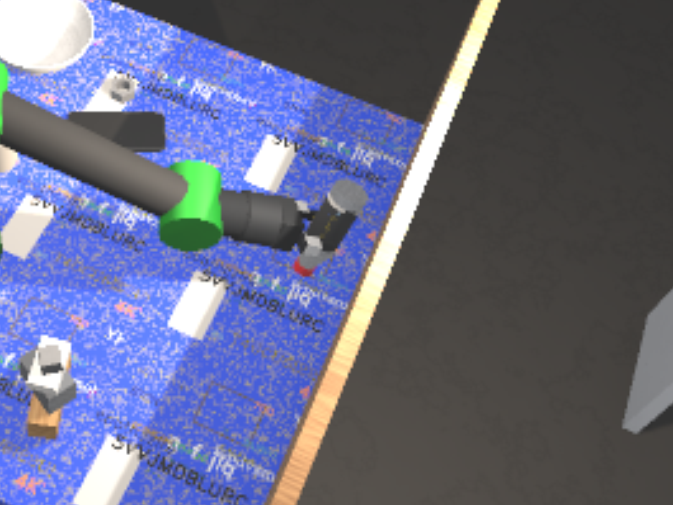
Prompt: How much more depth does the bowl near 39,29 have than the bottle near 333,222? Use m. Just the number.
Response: 0.27

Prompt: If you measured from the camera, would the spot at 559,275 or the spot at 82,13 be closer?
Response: spot at 82,13

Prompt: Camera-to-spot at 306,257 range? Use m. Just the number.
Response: 1.50

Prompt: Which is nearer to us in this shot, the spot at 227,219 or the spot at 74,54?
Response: spot at 227,219

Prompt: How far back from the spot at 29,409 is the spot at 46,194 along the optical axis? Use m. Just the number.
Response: 0.23

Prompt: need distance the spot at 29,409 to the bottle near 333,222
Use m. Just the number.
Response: 0.48

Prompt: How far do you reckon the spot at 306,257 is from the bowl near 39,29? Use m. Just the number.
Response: 0.64

